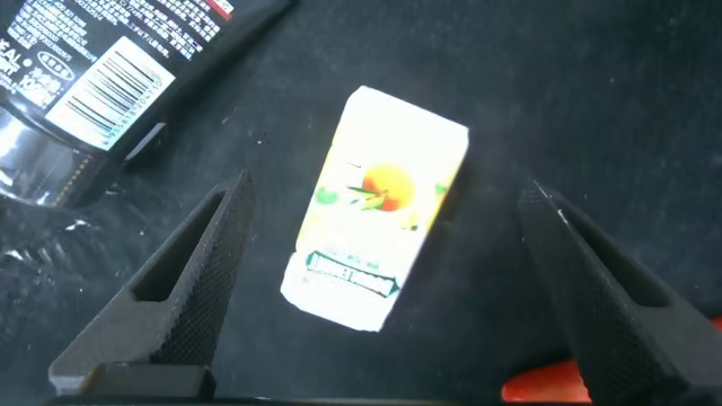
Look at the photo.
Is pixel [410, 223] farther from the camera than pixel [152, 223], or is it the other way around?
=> pixel [152, 223]
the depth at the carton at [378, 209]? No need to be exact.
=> 5 in
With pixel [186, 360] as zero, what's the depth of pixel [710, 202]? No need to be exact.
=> 3 in
